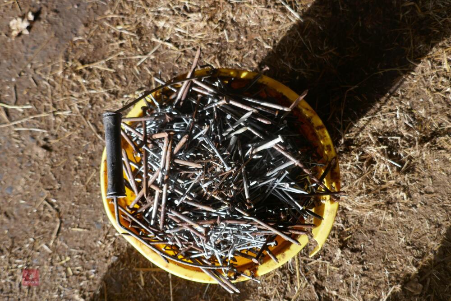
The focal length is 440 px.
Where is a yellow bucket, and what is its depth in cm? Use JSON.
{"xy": [284, 245], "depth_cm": 55.6}
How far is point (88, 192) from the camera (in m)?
0.729
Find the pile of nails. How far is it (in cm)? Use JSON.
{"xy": [219, 173], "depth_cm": 51.2}
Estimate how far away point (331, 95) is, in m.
0.693
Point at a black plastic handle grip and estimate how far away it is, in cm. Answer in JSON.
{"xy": [114, 155], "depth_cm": 47.3}
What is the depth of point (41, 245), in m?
0.730
